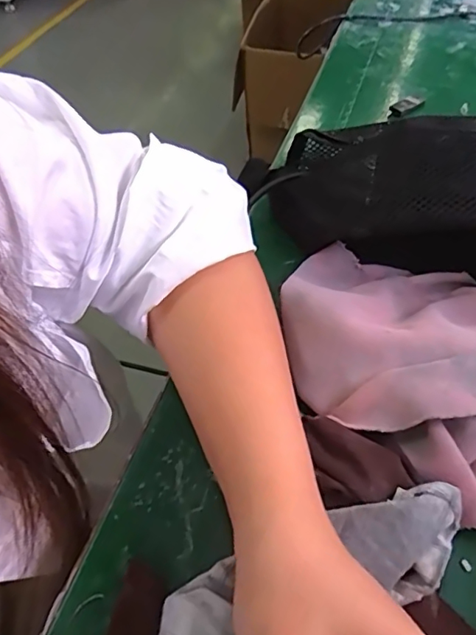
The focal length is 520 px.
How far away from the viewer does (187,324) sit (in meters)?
0.277

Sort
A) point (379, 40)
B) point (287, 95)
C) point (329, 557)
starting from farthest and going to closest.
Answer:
point (287, 95), point (379, 40), point (329, 557)

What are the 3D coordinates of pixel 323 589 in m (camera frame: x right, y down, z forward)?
(0.030, 0.093, 0.183)

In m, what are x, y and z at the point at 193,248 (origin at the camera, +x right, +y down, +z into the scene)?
(-0.023, -0.037, 0.284)

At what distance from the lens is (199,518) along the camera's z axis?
0.275 meters

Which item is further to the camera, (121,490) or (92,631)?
(121,490)

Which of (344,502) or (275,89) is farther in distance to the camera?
(275,89)

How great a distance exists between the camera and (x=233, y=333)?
0.861 ft

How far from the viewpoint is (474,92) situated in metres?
0.504

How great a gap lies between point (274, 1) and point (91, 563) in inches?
68.47

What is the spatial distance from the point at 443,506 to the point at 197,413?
0.408 ft

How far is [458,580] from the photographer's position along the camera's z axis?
0.249 metres

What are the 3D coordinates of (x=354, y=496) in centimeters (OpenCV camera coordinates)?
(5.6, 8.4, 24.6)

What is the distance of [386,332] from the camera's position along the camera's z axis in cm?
28.6

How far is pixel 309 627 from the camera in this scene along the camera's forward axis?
6.87 inches

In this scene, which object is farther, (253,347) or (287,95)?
(287,95)

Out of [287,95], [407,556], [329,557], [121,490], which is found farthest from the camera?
[287,95]

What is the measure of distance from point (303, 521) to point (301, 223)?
215 mm

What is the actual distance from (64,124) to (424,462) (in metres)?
0.247

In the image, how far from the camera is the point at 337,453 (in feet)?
0.852

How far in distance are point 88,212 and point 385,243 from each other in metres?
0.181

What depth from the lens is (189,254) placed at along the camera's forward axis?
0.925 ft

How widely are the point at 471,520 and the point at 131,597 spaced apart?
0.165 meters
